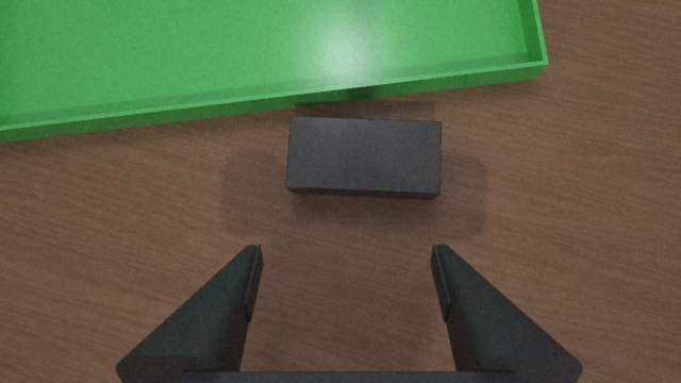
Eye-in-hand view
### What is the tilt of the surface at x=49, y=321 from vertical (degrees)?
90 deg

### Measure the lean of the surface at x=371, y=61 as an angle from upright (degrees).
90 deg

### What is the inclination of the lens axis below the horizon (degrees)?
81 deg

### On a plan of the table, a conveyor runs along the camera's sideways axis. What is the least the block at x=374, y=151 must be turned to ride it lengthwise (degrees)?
3 deg

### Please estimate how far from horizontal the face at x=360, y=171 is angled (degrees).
0 deg

